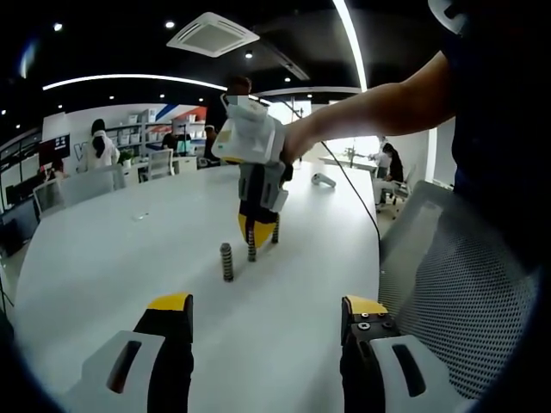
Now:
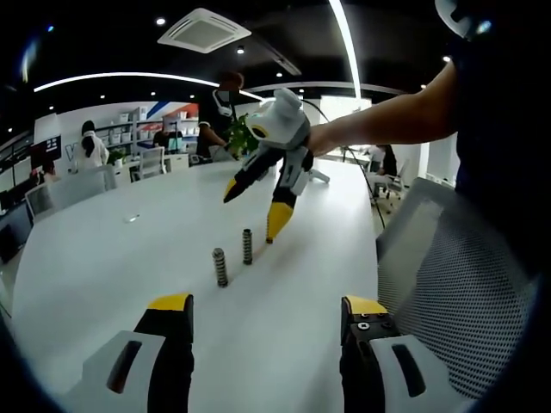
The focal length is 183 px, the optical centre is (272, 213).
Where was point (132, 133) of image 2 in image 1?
[140, 135]
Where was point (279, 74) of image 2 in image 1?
[287, 79]
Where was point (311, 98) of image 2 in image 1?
[319, 103]
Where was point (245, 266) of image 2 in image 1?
[250, 263]
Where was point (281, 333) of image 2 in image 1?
[282, 328]
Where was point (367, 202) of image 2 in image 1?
[372, 206]
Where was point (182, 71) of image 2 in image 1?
[190, 75]
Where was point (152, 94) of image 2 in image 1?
[161, 96]
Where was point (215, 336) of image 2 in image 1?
[217, 329]
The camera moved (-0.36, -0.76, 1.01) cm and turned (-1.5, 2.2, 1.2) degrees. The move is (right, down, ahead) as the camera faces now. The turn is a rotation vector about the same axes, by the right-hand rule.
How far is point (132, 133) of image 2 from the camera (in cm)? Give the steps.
In image 1: (140, 135)
Lens distortion: too large to triangulate
Depth by eye ≈ 338.9 cm
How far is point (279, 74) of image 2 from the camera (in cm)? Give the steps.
In image 1: (287, 79)
Lens distortion: too large to triangulate
Depth by eye ≈ 386.7 cm
